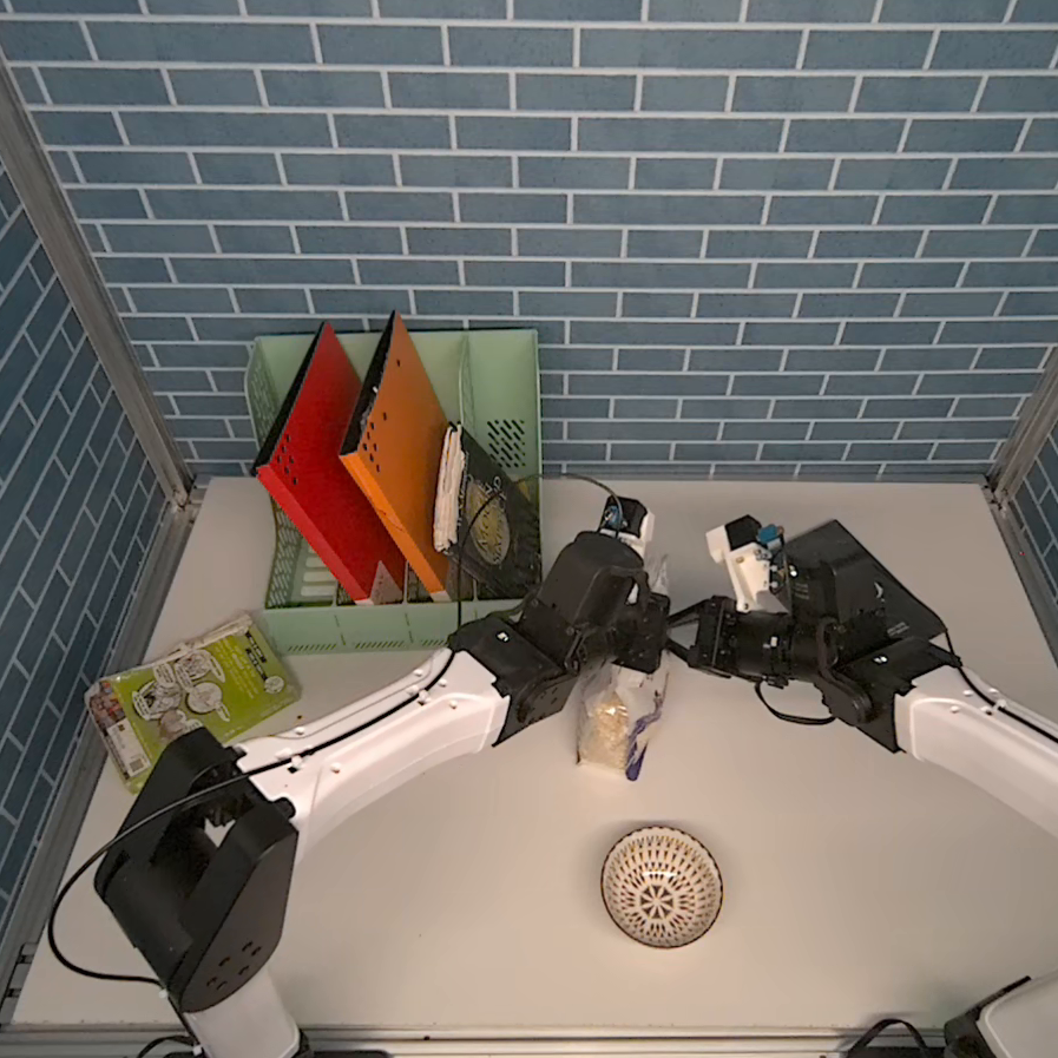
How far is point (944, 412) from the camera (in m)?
1.191
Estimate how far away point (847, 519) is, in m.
1.200
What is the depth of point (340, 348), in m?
1.017
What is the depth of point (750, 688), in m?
0.769
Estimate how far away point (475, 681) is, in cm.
58.6
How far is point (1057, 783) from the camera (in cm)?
51.4
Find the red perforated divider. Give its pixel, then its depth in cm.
(299, 455), 86.5 cm
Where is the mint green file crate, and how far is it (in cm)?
(484, 382), 105.6 cm
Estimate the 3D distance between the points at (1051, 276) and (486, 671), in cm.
86.9
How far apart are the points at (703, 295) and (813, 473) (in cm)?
36.2
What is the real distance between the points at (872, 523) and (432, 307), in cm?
65.9
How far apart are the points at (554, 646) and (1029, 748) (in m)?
0.319
